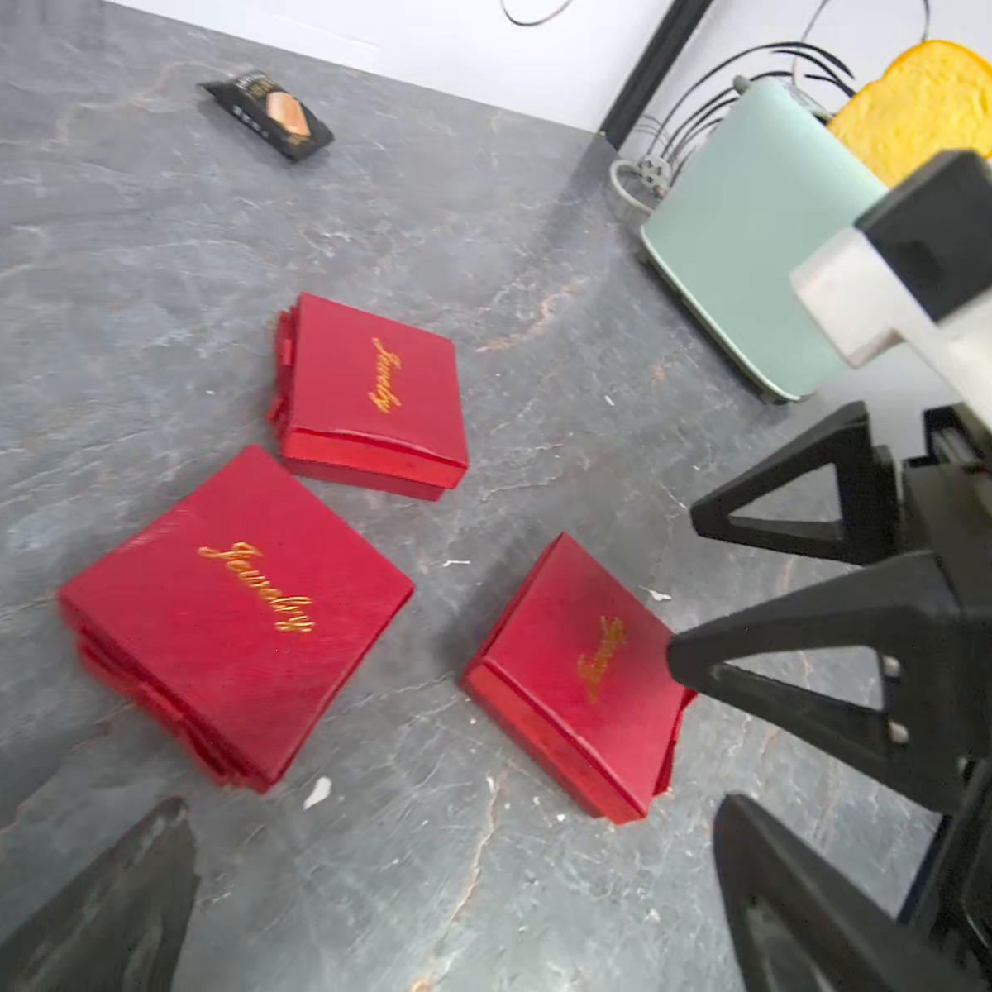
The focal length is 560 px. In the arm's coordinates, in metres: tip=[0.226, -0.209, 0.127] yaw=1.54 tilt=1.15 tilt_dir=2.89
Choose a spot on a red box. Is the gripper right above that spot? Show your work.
Red box: pixel (229, 617)
Where the gripper would land: (286, 871)
Error right in the picture ≈ -0.038 m
Error up in the picture ≈ 0.063 m
Picture right, in the arm's axes = (cos(yaw), sin(yaw)) = (cos(1.54), sin(1.54)) = (0.031, 1.000)
Picture up, in the arm's axes = (-sin(yaw), cos(yaw)) = (-1.000, 0.031)
Move = error right × picture right + error up × picture up = -0.038 × (0.031, 1.000) + 0.063 × (-1.000, 0.031) = (-0.064, -0.036) m
Target = tip + move = (0.226, -0.209) + (-0.064, -0.036) = (0.162, -0.245) m
Length of the move = √((-0.064)² + (-0.036)²) = 0.073 m
Lined up (within 0.02 m)? 0.073 ≥ 0.02, so no
